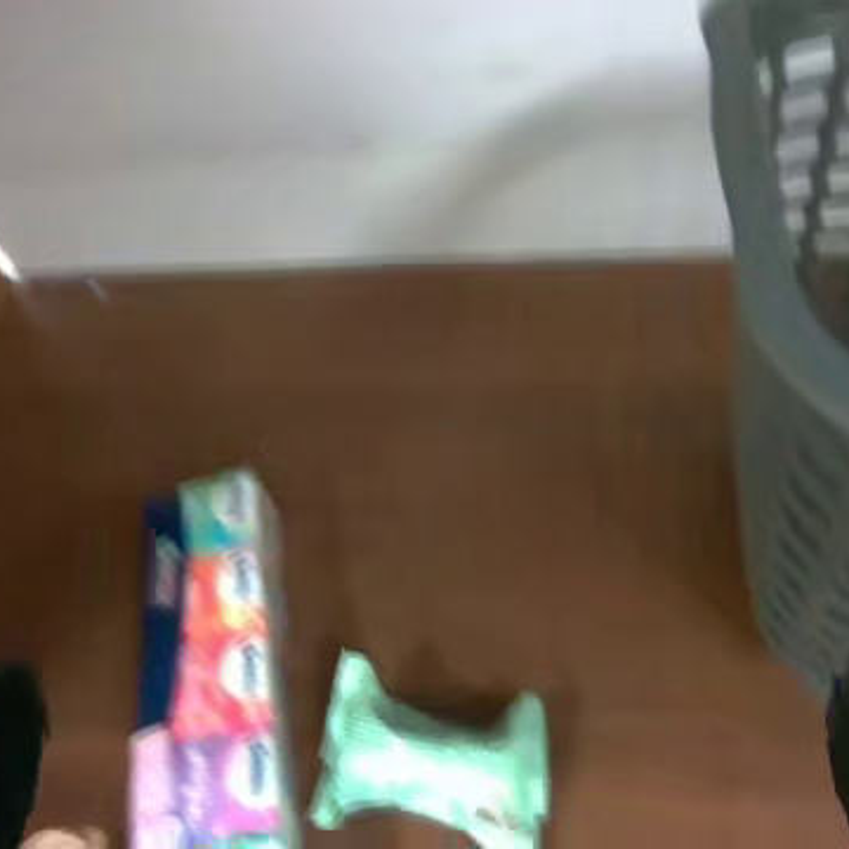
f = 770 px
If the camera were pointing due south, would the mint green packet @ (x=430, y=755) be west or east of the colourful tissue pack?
West.
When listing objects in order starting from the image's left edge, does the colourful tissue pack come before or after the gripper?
Before.
